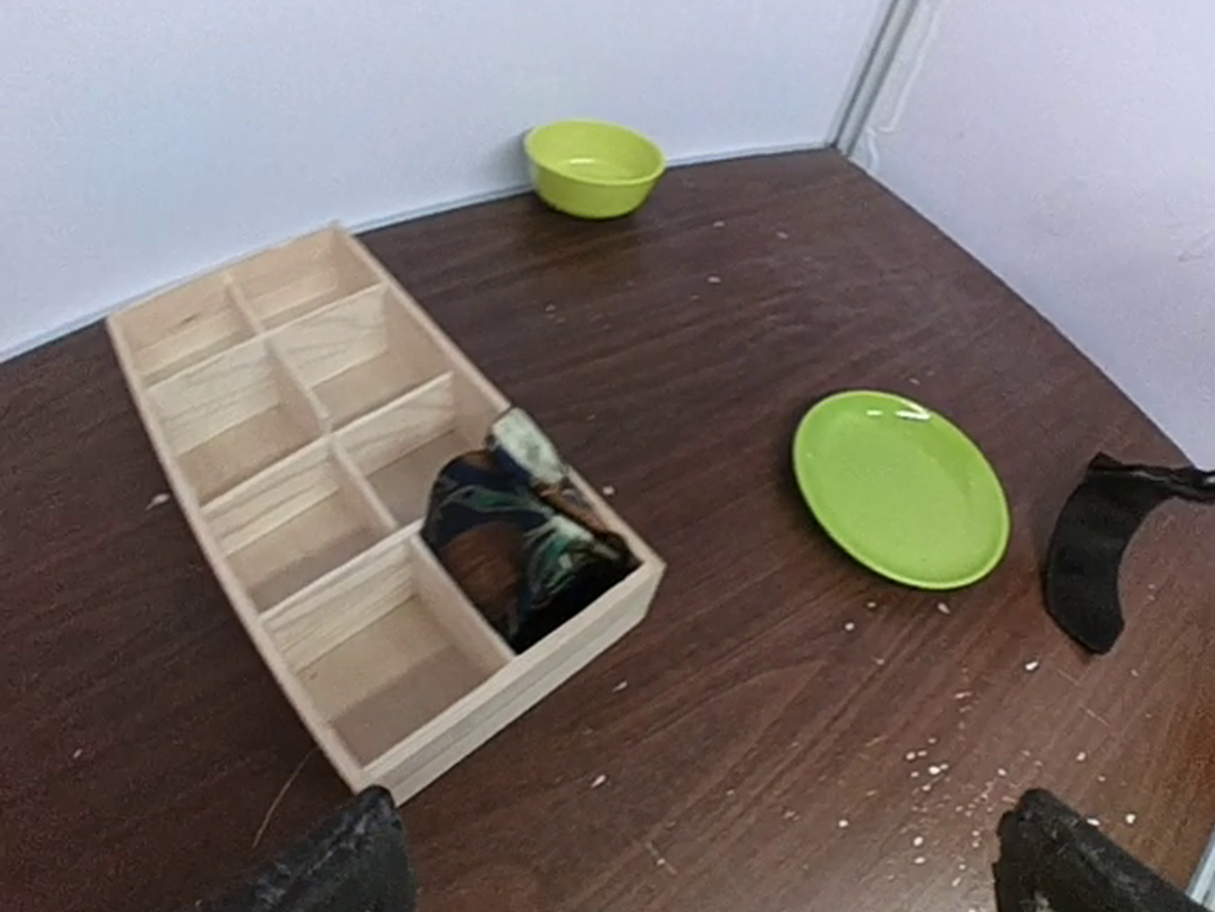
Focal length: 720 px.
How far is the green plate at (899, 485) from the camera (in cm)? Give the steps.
Real size ≈ 15.1 cm
Edge pixels: (816, 404), (984, 573)
Size in the image = √((984 − 816)² + (573 − 404)²) = 238 px
Distance = focal length × real size ÷ size in the image = 720 × 15.1 ÷ 238 = 45.7 cm
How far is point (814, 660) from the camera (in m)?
0.36
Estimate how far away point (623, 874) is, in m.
0.27
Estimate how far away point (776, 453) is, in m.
0.45
